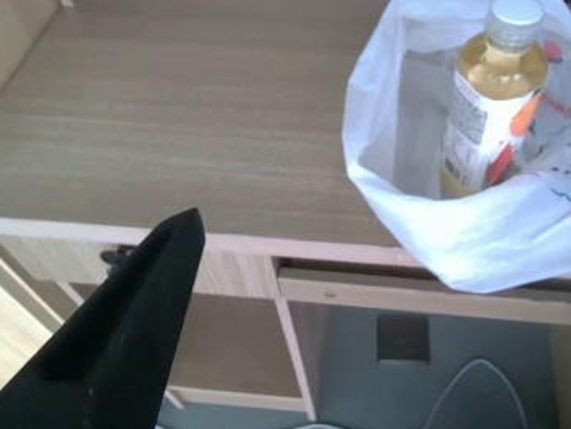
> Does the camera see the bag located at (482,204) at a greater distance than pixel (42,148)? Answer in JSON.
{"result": false}
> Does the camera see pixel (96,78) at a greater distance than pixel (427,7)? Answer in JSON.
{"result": true}
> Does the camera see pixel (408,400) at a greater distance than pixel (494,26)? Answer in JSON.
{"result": true}
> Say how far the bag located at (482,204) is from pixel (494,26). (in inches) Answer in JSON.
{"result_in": 4.9}
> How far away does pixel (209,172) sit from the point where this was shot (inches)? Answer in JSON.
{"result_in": 20.5}
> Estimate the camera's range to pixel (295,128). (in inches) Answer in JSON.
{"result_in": 21.6}
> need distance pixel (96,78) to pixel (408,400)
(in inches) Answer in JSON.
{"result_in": 31.9}
